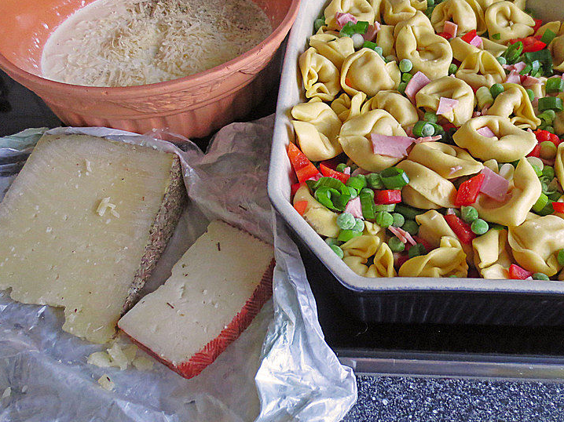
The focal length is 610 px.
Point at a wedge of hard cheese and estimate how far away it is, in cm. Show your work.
Location: (203, 300)
Opposite edges: (153, 354), (260, 241)
Apparent size = √((260 - 153)² + (354 - 241)²) = 156 px
Actual size ≈ 10.2 cm
Depth = focal length · actual size / apparent size = 610 · 10.2 / 156 = 39.9 cm
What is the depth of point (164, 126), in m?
0.464
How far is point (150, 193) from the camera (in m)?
0.435
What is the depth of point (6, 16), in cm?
44.5
